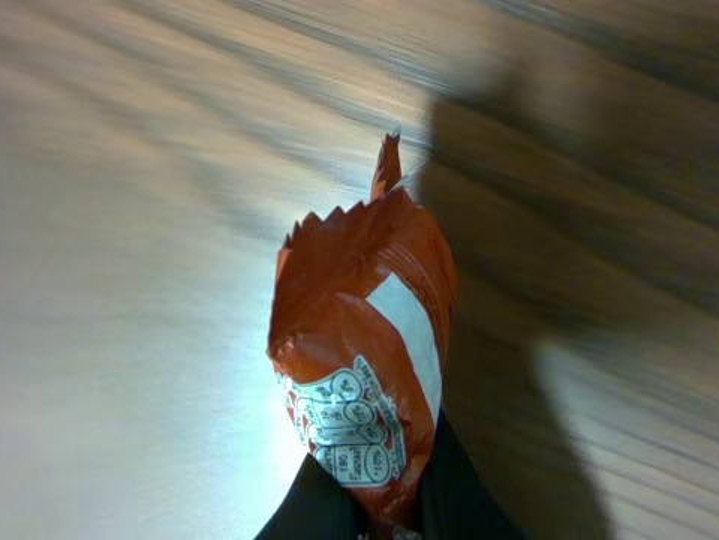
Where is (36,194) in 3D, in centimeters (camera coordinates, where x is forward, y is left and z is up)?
(13.1, 8.6, 2.0)

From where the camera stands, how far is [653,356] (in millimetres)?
97

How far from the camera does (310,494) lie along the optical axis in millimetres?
63

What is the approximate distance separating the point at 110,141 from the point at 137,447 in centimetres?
9.1

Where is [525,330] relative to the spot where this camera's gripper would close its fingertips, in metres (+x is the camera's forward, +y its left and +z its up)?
(0.008, -0.033, 0.021)

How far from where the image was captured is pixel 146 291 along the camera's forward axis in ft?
0.427

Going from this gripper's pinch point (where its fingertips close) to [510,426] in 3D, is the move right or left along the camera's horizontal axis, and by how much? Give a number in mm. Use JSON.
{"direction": "right", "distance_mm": 32}

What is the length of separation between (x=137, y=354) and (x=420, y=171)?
0.312ft

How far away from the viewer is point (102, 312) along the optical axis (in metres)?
0.137

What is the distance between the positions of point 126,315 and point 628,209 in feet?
0.412

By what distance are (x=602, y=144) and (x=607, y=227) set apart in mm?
16

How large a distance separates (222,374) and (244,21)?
86 millimetres

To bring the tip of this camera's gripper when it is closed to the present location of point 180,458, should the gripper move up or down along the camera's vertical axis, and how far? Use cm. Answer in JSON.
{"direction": "down", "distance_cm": 2.1}

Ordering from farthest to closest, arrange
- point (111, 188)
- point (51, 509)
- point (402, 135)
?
point (51, 509) > point (111, 188) > point (402, 135)

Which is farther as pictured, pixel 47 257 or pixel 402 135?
pixel 47 257

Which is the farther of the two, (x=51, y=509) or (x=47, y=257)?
(x=51, y=509)

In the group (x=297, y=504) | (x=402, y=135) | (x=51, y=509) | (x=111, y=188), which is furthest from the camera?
(x=51, y=509)

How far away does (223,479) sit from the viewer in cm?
14.3

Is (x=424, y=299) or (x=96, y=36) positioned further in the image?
(x=96, y=36)

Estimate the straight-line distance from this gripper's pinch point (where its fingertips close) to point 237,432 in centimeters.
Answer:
5.6

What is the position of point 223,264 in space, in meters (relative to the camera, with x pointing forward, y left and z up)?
(0.120, 0.033, 0.001)

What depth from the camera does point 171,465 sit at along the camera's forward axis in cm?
14.7

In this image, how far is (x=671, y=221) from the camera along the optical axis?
89 mm

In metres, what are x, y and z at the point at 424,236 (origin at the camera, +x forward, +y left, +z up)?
(0.077, -0.010, 0.005)

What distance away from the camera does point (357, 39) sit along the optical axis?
9.5cm

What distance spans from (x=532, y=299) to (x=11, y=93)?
13.6cm

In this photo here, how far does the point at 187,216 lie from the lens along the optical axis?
0.391ft
